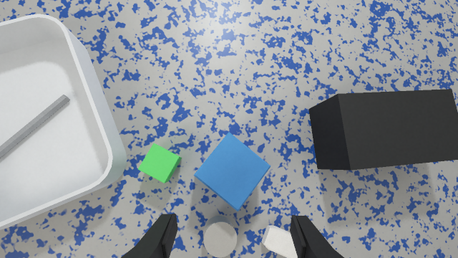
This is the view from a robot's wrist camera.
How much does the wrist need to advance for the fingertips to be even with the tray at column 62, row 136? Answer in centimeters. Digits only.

6.4

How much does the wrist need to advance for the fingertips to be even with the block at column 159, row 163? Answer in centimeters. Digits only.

4.6

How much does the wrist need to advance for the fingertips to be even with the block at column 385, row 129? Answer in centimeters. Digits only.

6.4

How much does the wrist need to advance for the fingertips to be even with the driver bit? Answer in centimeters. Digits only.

6.1

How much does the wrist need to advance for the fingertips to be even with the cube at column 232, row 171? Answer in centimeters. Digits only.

3.5

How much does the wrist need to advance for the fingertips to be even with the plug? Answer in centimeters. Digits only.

3.6

